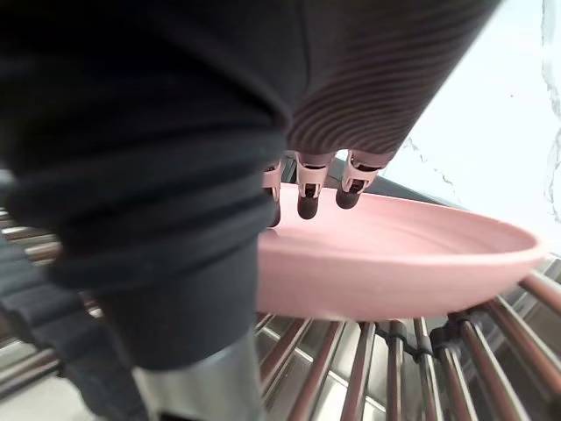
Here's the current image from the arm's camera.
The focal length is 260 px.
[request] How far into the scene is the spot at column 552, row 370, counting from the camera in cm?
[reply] 6.5 cm
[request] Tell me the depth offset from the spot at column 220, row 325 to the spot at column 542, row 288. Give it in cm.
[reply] 4.3 cm
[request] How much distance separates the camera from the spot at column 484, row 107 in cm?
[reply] 31.3 cm
